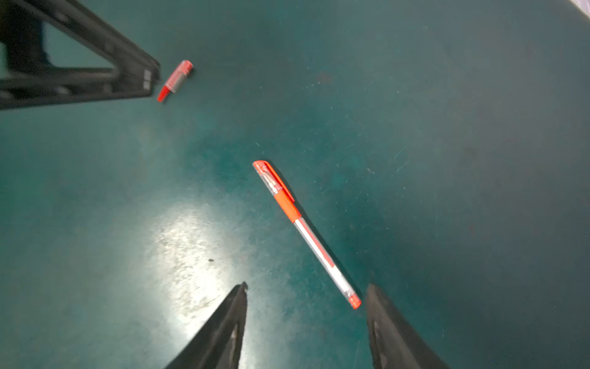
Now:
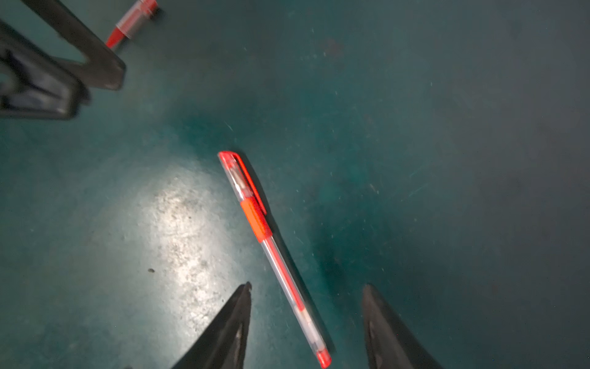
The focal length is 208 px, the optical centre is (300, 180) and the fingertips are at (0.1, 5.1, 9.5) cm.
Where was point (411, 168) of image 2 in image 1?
[394, 152]
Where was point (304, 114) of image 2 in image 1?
[311, 126]
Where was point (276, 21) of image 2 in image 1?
[280, 64]
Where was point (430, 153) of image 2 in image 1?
[406, 139]
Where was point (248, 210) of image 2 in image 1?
[281, 200]
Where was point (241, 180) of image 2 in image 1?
[272, 179]
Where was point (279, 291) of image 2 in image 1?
[313, 258]
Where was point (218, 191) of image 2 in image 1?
[255, 192]
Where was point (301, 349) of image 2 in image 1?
[336, 300]
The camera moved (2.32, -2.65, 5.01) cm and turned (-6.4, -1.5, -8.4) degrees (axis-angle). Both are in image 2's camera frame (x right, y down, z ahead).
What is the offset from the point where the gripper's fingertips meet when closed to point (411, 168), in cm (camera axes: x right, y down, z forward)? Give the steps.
In image 1: (394, 152)
Lens distortion: small, but non-square pixels can throw off triangulation
Depth ≈ 15.5 cm
Right of the camera = (x - centre x) * depth / focal length = (411 - 300) * 15.5 / 208 = 8.3 cm
Down from the camera = (y - centre y) * depth / focal length = (168 - 180) * 15.5 / 208 = -0.9 cm
Offset = (right, down, depth) - fingertips = (8.3, -0.9, 15.5) - (0.1, 5.1, 9.5) = (8.2, -6.0, 6.0) cm
Between the fingers? no
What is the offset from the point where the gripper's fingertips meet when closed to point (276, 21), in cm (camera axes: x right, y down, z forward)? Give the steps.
In image 1: (280, 64)
Lens distortion: small
Corrected for the turn = (280, 64) rotated by (6.4, 1.5, 8.4) degrees = (304, 30)
Parallax in x = 304 - 276 = 28 px
Pixels from centre = 304 - 300 = 4 px
Depth = (focal length * move right - pixels from centre * move ahead) / parallax = (208 * 2.32 - 4 * 5.01) / 28 = (482.56 - 20.04) / 28 = 462.52 / 28 = 16.5 cm
Right of the camera ≈ -2.0 cm
Down from the camera ≈ -11.8 cm
Offset = (right, down, depth) - fingertips = (-2.0, -11.8, 16.5) - (0.1, 5.1, 9.5) = (-2.1, -16.9, 7.0) cm
Between the fingers? no
